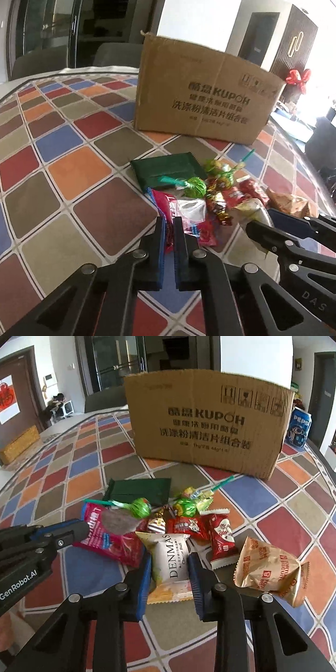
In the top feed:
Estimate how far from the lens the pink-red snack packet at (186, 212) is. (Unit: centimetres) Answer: Depth: 14.1 cm.
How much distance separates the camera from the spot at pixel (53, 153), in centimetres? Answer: Estimated at 19.4 cm.
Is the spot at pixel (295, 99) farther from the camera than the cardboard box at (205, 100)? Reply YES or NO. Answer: YES.
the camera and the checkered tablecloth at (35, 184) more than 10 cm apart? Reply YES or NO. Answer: YES.
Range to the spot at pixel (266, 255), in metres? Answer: The depth is 0.148 m.
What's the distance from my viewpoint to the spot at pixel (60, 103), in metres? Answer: Around 0.294 m.
